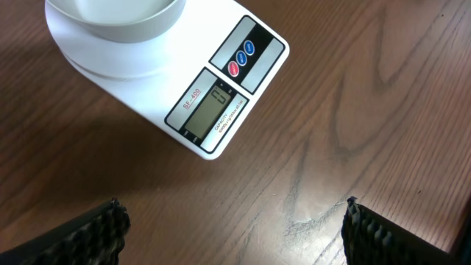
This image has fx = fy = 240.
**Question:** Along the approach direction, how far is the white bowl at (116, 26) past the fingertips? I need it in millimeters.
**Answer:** 116

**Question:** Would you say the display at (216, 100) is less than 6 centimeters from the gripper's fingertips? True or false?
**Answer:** False.

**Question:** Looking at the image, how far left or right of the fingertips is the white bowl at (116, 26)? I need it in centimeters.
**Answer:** left 8.6

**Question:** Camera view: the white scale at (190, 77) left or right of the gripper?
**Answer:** left

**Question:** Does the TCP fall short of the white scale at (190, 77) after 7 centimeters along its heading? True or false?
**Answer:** True.

